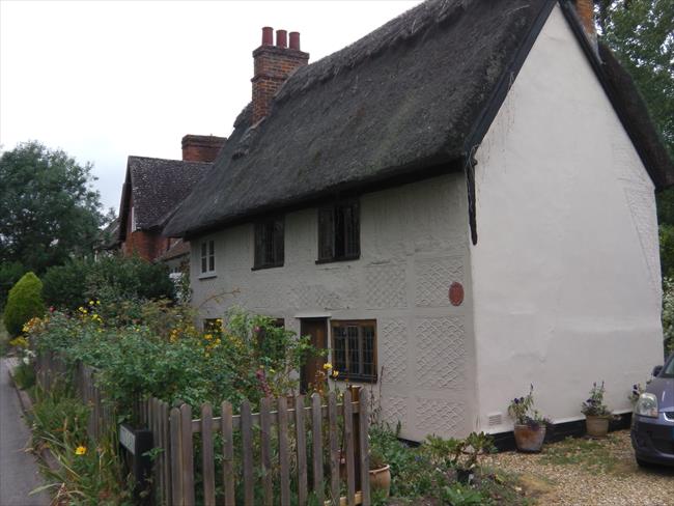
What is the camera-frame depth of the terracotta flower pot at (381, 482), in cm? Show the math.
Edge pixels: (385, 464), (385, 496)
Physical size parallel to the image plane ≈ 29.7 cm
Apparent size = 496 − 464 = 32 px
Focal length ≈ 650 px
Distance from the camera = focal length × physical size ÷ apparent size = 650 × 29.7 ÷ 32 = 603.3 cm
